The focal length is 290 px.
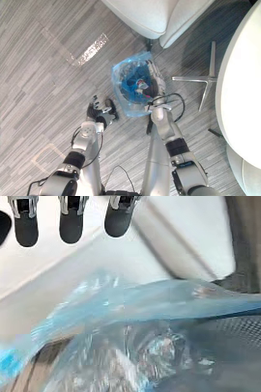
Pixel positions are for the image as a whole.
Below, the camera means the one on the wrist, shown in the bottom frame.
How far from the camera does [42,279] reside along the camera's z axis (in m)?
0.380

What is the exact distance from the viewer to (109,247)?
365mm

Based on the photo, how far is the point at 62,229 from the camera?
0.502ft

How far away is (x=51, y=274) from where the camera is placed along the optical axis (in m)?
0.376

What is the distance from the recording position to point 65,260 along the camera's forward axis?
0.360m
